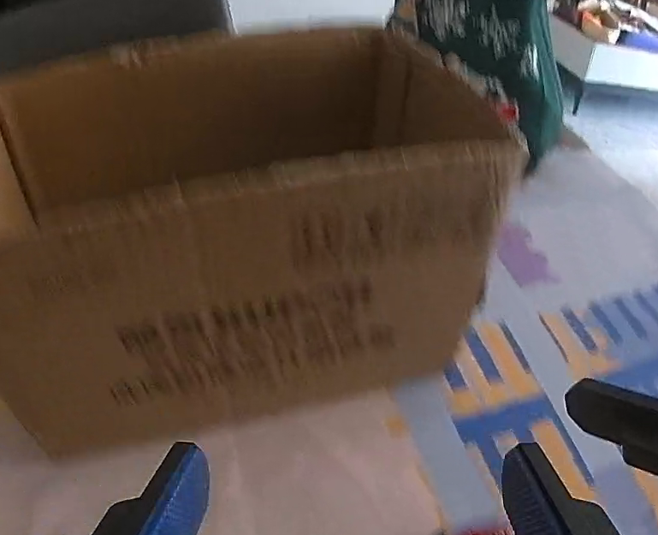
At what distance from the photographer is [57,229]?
149 mm

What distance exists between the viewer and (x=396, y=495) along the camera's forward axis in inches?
9.31

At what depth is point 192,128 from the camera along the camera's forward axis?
0.291 meters

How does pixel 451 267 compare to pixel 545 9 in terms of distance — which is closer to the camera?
pixel 451 267

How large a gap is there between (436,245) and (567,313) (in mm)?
170

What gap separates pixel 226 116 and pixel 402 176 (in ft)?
0.507

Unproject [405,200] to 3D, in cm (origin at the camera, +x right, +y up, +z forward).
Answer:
(2.7, 2.4, 18.4)

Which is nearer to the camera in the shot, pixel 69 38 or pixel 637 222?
pixel 637 222

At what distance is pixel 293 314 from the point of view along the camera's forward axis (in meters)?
0.209

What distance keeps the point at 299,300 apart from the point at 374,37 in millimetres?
170

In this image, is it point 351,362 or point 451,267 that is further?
point 351,362

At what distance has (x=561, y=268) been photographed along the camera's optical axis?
35.6 cm

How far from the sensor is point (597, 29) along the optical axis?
6.187ft

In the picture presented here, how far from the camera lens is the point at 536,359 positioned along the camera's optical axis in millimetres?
296

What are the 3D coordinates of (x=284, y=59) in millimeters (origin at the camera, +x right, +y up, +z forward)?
(-26, 117, 278)

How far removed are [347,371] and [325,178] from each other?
11.8 cm

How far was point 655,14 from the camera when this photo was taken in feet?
6.588
